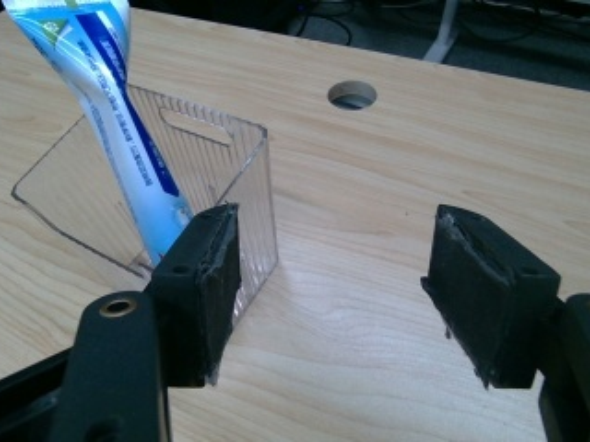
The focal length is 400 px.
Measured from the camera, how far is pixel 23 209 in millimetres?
344

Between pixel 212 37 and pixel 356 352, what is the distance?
420mm

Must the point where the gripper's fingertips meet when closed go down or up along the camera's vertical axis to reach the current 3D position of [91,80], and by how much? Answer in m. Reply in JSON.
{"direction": "up", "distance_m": 0.078}

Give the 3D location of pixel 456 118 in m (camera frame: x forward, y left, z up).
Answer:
(0.371, -0.151, 0.096)

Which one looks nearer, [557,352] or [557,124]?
[557,352]

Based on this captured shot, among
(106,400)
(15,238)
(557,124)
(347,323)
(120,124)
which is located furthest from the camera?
(557,124)

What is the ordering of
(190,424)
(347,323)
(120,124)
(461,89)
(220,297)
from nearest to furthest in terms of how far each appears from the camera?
(220,297), (120,124), (190,424), (347,323), (461,89)

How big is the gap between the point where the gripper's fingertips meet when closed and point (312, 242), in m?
0.187

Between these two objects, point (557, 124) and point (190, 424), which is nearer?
point (190, 424)

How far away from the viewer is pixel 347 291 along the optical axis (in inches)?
10.72

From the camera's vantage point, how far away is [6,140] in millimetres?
404

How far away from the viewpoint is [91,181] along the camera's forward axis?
24.4 centimetres

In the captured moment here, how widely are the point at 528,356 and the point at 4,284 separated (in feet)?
1.129

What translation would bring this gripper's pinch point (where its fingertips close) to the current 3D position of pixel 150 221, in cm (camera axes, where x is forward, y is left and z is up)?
(10.4, 8.9, 0.8)

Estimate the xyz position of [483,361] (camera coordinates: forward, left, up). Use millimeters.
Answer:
(79, -38, -28)

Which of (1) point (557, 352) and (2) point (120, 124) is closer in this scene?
(1) point (557, 352)

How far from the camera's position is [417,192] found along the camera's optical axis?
0.321m

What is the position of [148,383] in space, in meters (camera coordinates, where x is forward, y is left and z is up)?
(0.053, 0.020, -0.022)

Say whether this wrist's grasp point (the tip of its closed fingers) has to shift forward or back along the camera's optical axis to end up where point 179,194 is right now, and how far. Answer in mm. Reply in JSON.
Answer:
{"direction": "forward", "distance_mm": 111}

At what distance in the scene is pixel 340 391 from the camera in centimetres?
23.4

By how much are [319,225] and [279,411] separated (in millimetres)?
135

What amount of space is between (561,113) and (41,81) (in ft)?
1.816

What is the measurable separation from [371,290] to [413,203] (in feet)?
0.280

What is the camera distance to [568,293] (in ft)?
0.847

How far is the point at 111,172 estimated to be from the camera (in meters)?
0.253

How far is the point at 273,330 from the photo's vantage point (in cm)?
26.0

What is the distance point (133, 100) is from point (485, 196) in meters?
0.264
